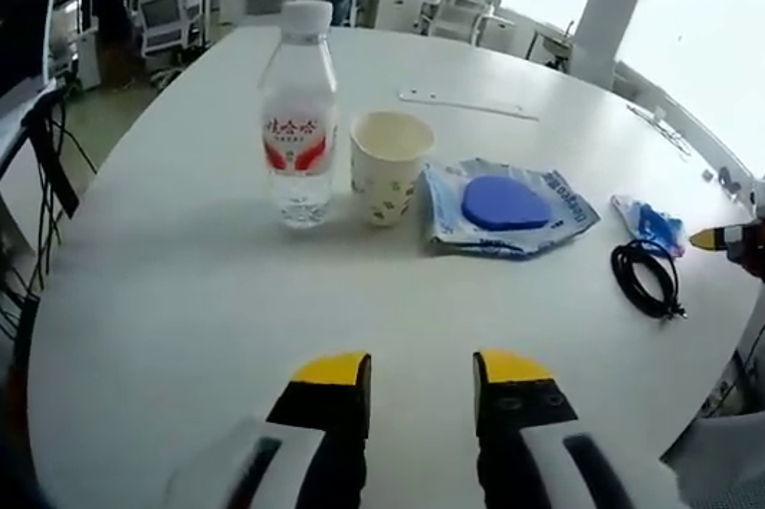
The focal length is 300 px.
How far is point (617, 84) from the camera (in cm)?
200.3
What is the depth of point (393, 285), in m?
0.225
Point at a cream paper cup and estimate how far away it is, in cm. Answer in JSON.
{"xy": [388, 166], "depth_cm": 20.6}
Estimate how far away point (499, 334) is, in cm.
21.4
